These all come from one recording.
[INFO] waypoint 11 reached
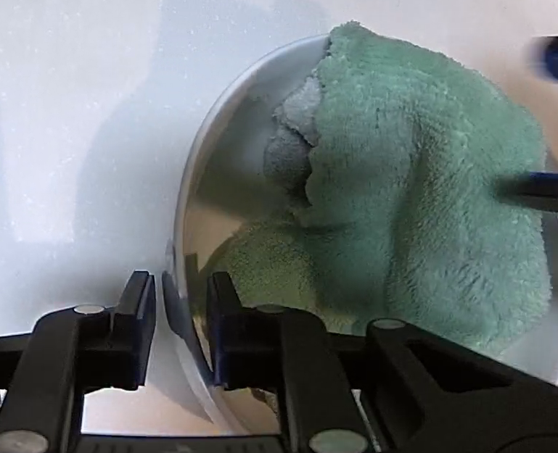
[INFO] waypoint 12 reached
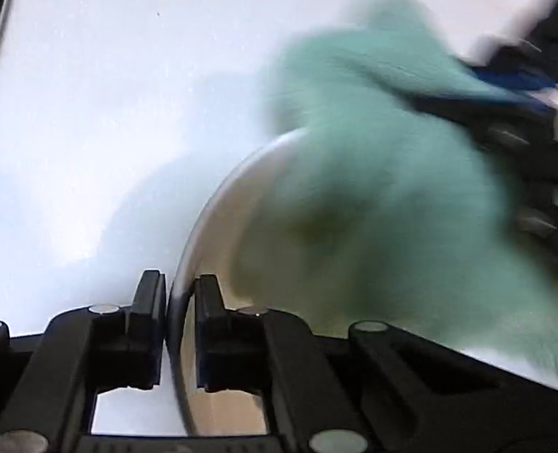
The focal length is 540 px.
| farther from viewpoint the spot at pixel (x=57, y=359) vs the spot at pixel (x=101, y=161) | the spot at pixel (x=101, y=161) |
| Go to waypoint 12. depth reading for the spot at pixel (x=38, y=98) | 22.8 centimeters |
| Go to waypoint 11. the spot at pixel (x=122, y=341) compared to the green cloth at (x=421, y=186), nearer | the spot at pixel (x=122, y=341) |
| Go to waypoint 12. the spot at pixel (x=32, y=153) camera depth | 21.8 centimeters |
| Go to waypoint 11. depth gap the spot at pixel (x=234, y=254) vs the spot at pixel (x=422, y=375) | 8.2 centimeters |
